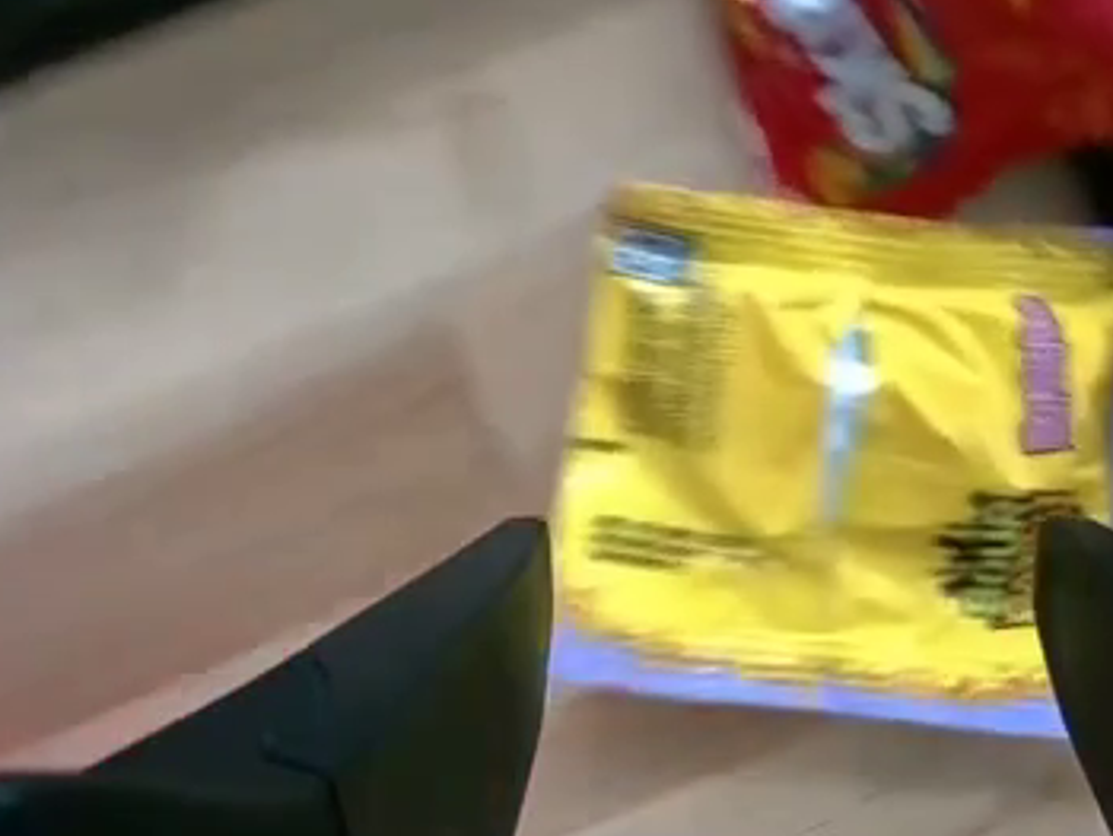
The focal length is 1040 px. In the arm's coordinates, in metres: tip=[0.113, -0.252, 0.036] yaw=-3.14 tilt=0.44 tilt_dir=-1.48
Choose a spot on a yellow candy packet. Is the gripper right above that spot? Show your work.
Yellow candy packet: pixel (841, 414)
Spot straight below the gripper: (794, 531)
Error right in the picture ≈ 0.007 m
Error up in the picture ≈ 0.017 m
Picture right, in the arm's axes = (cos(yaw), sin(yaw)) = (cos(-3.14), sin(-3.14)) = (-1.000, -0.002)
Picture up, in the arm's axes = (-sin(yaw), cos(yaw)) = (0.002, -1.000)
Move = error right × picture right + error up × picture up = 0.007 × (-1.000, -0.002) + 0.017 × (0.002, -1.000) = (-0.007, -0.017) m
Goal = tip + move = (0.113, -0.252) + (-0.007, -0.017) = (0.106, -0.269) m
Distance to move = √((-0.007)² + (-0.017)²) = 0.018 m
Lined up (within 0.02 m)? 0.018 < 0.02, so yes
